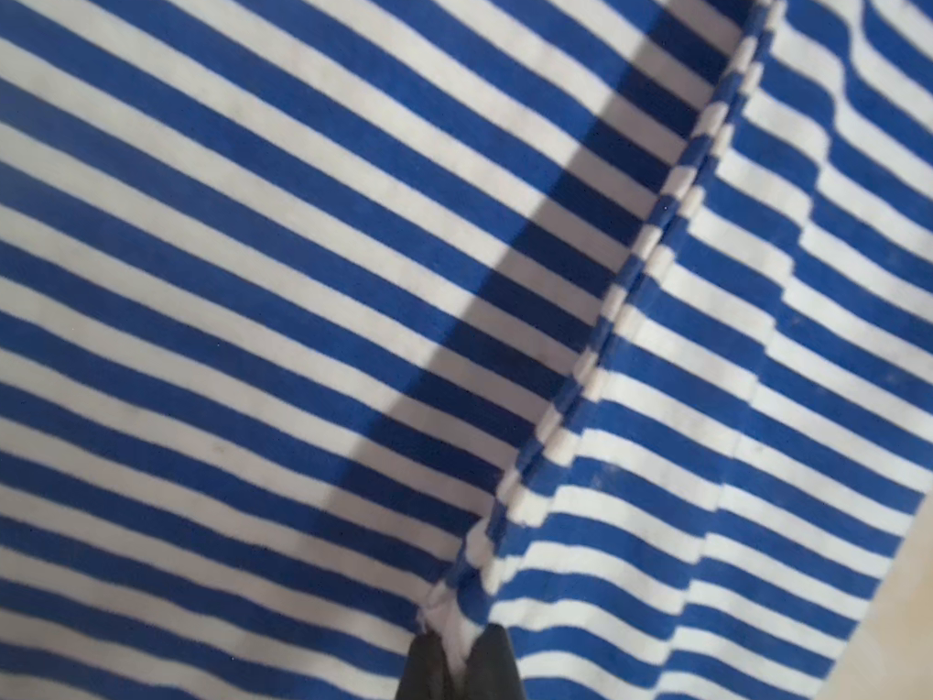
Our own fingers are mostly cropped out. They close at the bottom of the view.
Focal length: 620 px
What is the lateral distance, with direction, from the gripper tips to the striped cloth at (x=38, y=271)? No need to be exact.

Left: 2 inches

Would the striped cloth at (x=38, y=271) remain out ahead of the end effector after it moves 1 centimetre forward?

Yes

